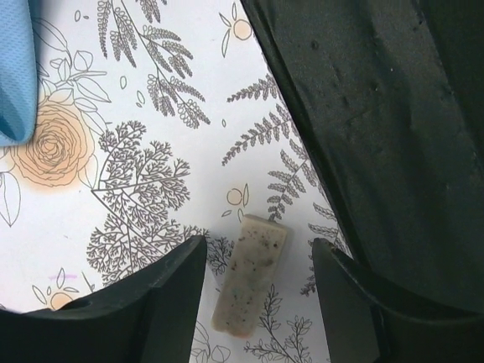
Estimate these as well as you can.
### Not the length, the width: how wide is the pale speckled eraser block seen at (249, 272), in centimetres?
approximately 1.9 centimetres

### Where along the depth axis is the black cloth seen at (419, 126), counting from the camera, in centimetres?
approximately 14.4 centimetres

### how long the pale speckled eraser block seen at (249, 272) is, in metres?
approximately 0.055 metres

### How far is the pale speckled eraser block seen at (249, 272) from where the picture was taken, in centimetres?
approximately 14.4 centimetres

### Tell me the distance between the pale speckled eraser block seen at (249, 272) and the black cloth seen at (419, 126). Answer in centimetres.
approximately 9.9 centimetres

